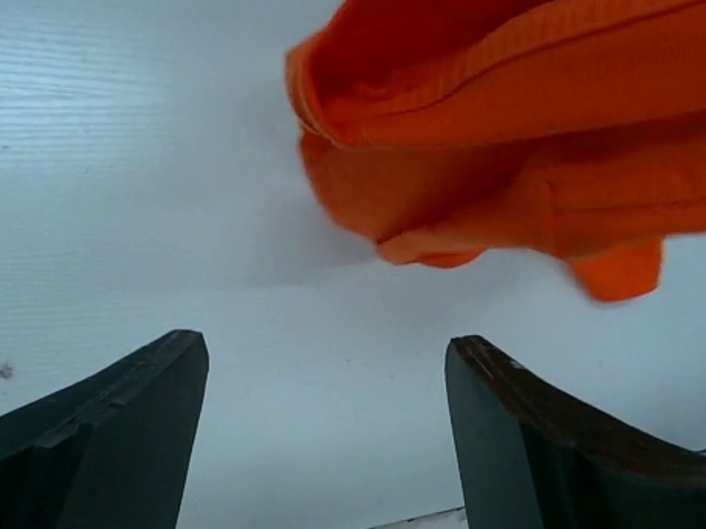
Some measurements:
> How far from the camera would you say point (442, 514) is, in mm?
446mm
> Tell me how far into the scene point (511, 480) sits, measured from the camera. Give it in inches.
3.6in
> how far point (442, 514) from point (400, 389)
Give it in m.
0.102m
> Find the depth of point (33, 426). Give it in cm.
8.3cm
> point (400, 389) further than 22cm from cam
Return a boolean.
True
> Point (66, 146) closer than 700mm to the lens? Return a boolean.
True
